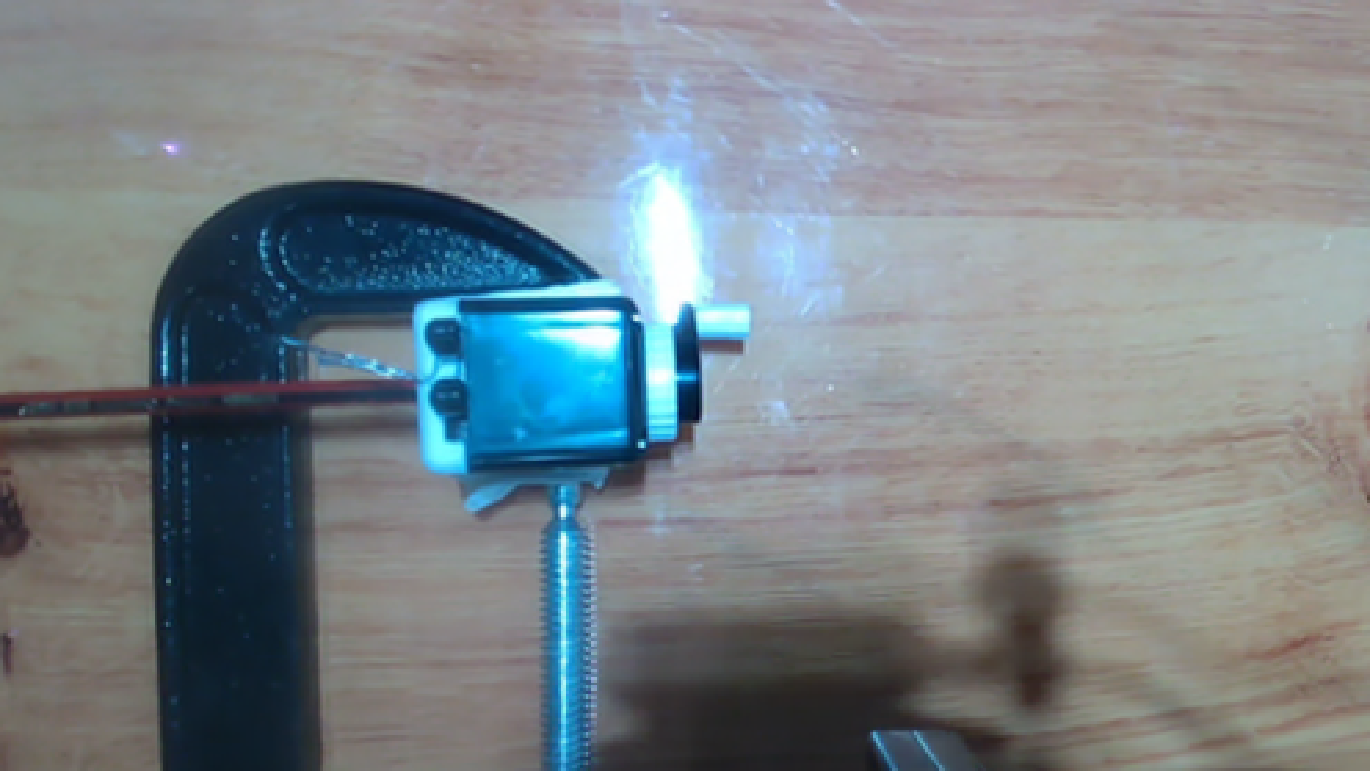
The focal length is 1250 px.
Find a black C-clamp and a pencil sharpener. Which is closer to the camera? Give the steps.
Black C-clamp: at (332, 250), depth ≈ 38.8 cm
Pencil sharpener: at (559, 385), depth ≈ 32.3 cm
Comparison: 32.3 < 38.8
Closer to the camera: pencil sharpener
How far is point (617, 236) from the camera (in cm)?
40.0
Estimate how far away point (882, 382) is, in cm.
40.4
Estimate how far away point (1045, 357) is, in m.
0.405
